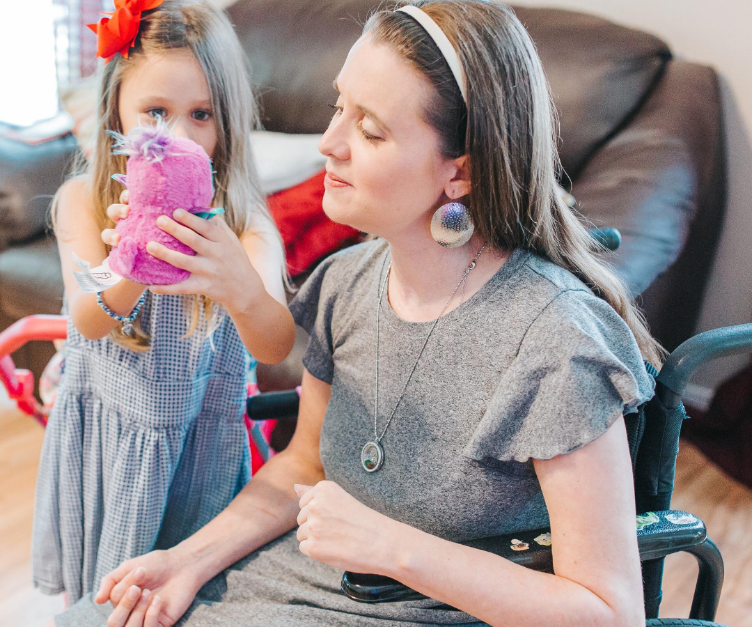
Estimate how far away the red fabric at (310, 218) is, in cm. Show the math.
Endpoints: (288, 188), (325, 256)
Physical size ≈ 21.4 cm
Size in the image = sqrt((325 - 288)^2 + (256 - 188)^2) = 77 px
Focal length ≈ 720 px
Depth = focal length * physical size / size in the image = 720 * 21.4 / 77 = 200.1 cm
